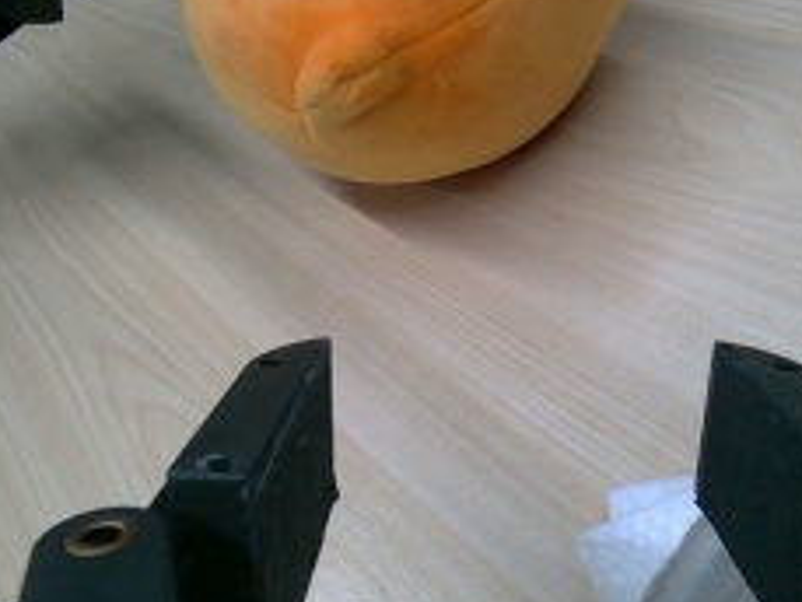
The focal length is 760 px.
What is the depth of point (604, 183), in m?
0.22
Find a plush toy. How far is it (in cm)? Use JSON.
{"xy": [401, 36], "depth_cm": 18.2}
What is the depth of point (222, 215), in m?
0.29
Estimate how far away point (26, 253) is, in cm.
32.4
